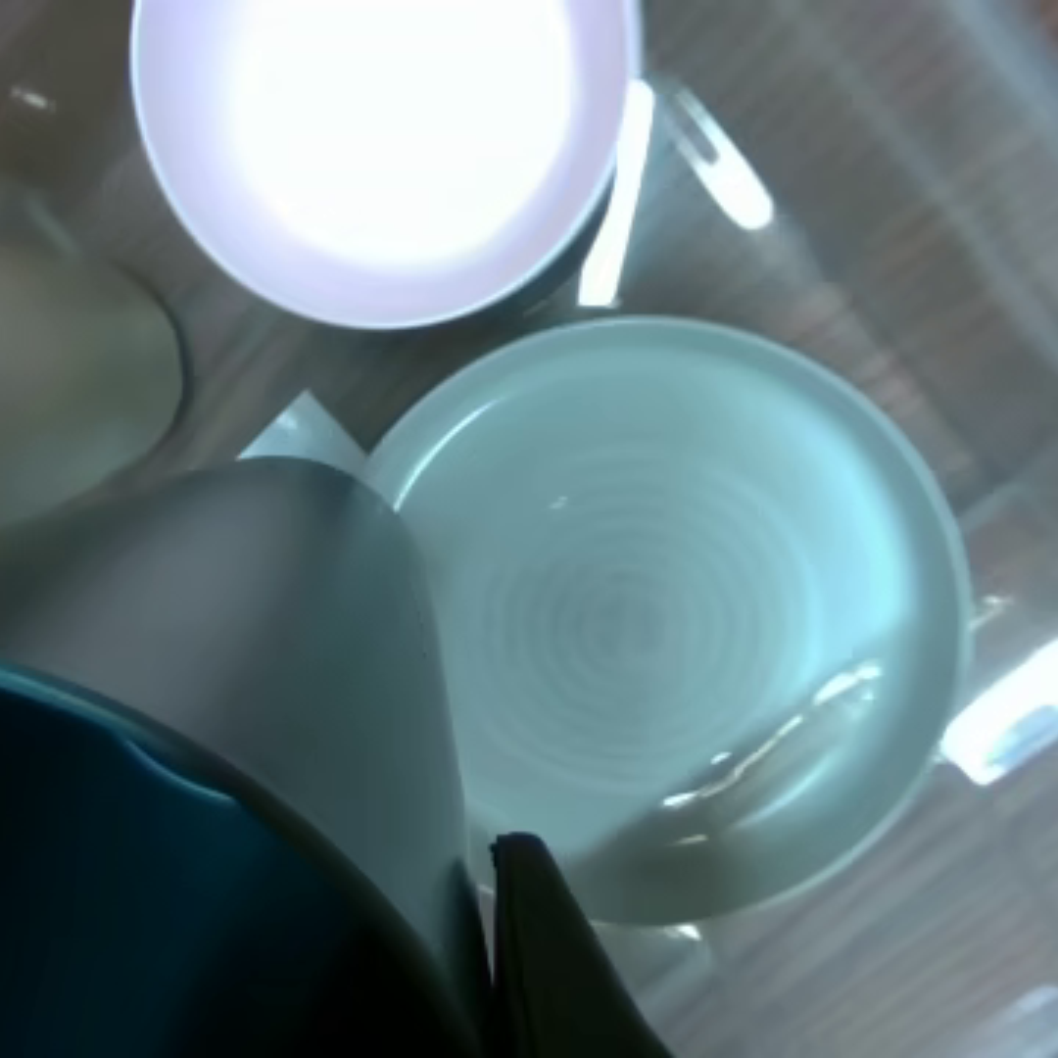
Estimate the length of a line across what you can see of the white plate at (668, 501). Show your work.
Real size ≈ 18.5 cm
Opposite edges: (612, 321), (769, 896)
Apparent size = sqrt((769 - 612)^2 + (896 - 321)^2) = 596 px
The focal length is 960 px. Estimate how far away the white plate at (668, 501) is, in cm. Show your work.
Depth = focal length * real size / apparent size = 960 * 18.5 / 596 = 29.8 cm
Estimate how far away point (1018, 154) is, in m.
0.27
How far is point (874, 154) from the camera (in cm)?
27.8
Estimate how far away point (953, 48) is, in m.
0.27
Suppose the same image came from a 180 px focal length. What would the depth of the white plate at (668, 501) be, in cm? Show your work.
Depth = focal length * real size / apparent size = 180 * 18.5 / 596 = 5.6 cm
